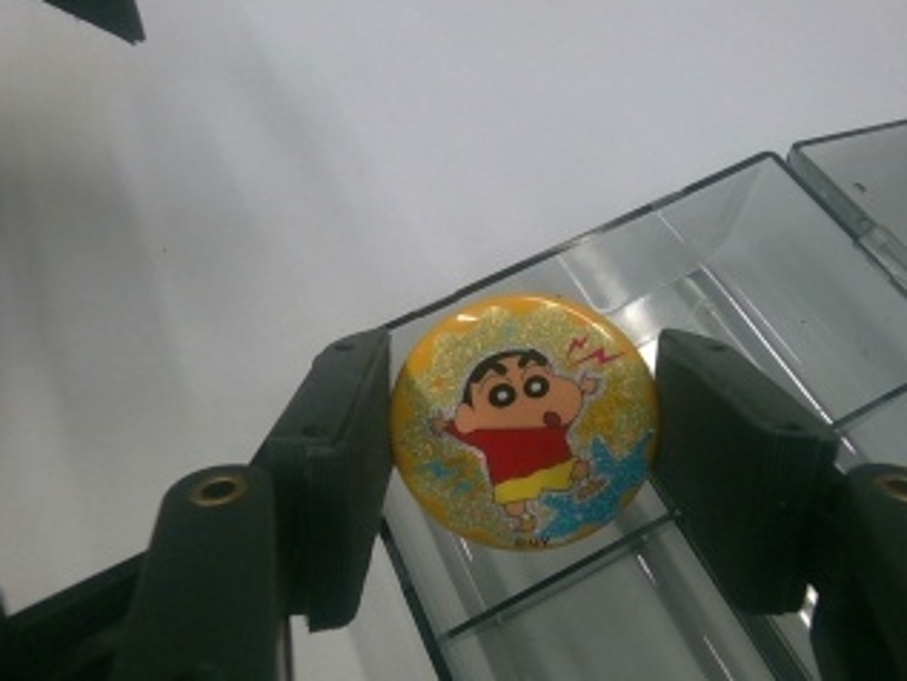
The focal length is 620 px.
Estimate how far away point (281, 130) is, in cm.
23.3
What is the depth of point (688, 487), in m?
0.08
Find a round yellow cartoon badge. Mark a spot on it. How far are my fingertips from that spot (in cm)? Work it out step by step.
Where the fingertips would meet: pixel (506, 373), depth: about 11.2 cm
Round yellow cartoon badge: pixel (522, 402), depth: about 8.3 cm
Forward = object depth - fingertip depth = 8.3 - 11.2 = -2.9 cm
Right of the fingertips: about 0.0 cm
Down from the fingertips: about 0.2 cm
Total distance = sqrt(forward^2 + right^2 + down^2) = sqrt((-2.9)^2 + 0.0^2 + 0.2^2) = 2.9 cm
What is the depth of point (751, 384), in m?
0.08
